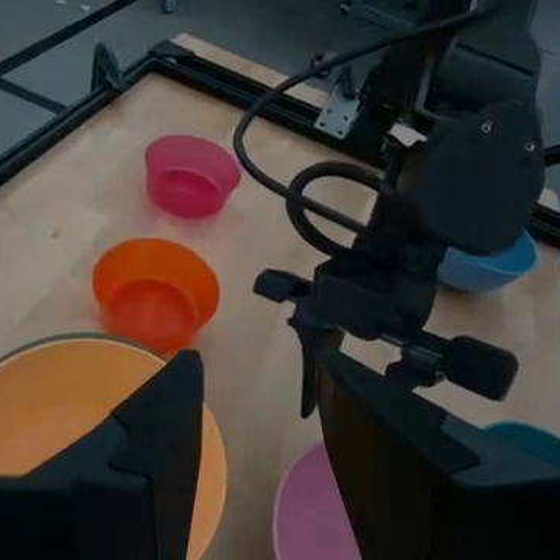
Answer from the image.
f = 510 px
Query: Looking down the gripper's axis, how far ahead of the tips is the orange bowl at (x=156, y=285)?
Options: 3444 mm | 1665 mm | 389 mm | 805 mm
Result: 389 mm
Query: If the gripper were to line up with the orange bowl at (x=156, y=285), would it shift left or right?
Options: left | right
Result: left
